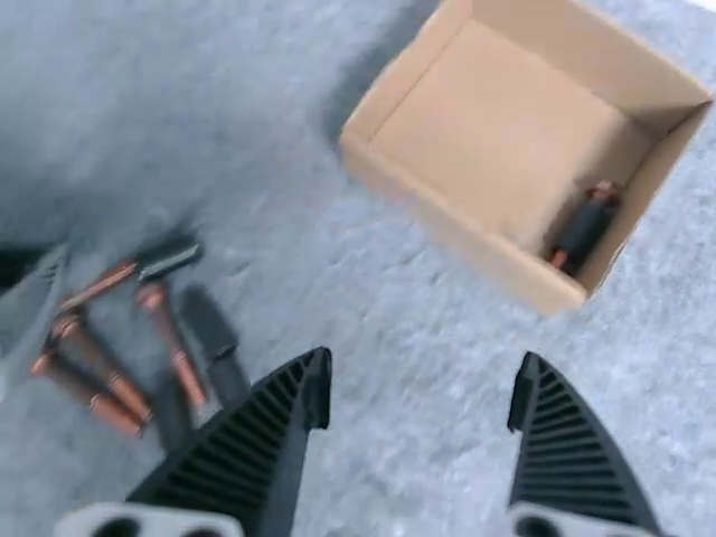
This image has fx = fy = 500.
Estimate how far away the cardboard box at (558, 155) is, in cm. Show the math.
Real size: about 15.5 cm
Edge pixels: (405, 48), (642, 213)
Size in pixels = sqrt((642 - 405)^2 + (213 - 48)^2) = 289 px
Distance from the camera = focal length * real size / size in pixels = 500 * 15.5 / 289 = 26.8 cm
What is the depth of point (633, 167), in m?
0.318
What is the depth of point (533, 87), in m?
0.325
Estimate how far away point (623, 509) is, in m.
0.080
